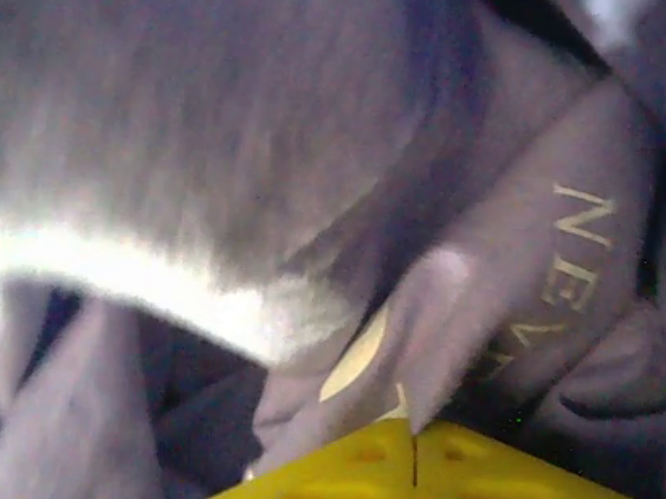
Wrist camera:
Quick sanity check: pixel (466, 470) more than 15cm out from the camera? True or false?

false

Give the depth of pixel (624, 275) relative to the camera.

approximately 8.3cm

Estimate how far from the lens pixel (658, 175) is.

approximately 8.3cm

What's the z-distance of pixel (568, 420) from the camera?

approximately 8.6cm

Tell me the distance from the viewpoint to pixel (637, 362).

approximately 8.2cm

Report the depth value at pixel (362, 459).

approximately 8.0cm

What depth would a depth sensor at the camera report for pixel (505, 257)?

approximately 8.5cm

How far apart are pixel (624, 275) and pixel (466, 470) in real space, point to point?

approximately 3.4cm

